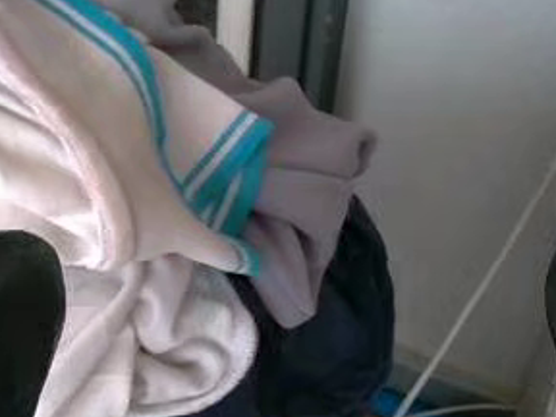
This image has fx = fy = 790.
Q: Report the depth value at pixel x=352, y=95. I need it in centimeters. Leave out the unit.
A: 92.2
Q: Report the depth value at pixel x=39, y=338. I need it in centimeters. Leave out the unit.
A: 9.8
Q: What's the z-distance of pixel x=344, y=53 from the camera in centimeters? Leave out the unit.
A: 90.2
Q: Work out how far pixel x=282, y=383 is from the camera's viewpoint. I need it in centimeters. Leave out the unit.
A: 32.6
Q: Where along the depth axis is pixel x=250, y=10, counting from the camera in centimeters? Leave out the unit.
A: 88.9
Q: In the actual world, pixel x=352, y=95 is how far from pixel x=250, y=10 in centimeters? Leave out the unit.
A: 15.3
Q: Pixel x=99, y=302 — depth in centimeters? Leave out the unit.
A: 21.9
